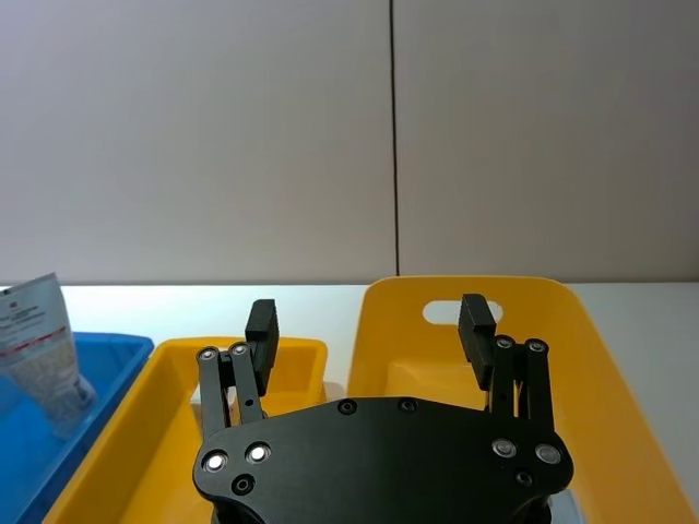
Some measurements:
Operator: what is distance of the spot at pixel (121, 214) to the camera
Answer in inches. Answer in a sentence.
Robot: The spot at pixel (121, 214) lies at roughly 23.1 inches from the camera.
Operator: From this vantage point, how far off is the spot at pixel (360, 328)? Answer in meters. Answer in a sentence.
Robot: From where the picture was taken, the spot at pixel (360, 328) is about 0.380 meters away.
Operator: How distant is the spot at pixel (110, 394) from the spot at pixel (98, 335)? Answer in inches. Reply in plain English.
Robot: Straight-line distance, the spot at pixel (98, 335) to the spot at pixel (110, 394): 3.8 inches.
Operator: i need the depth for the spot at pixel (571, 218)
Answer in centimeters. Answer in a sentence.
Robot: The spot at pixel (571, 218) is at a depth of 51.7 centimeters.
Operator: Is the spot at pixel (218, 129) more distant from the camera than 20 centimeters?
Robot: yes
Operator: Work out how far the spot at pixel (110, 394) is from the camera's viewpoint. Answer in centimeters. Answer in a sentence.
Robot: Seen from the camera, the spot at pixel (110, 394) lies at a depth of 37.9 centimeters.
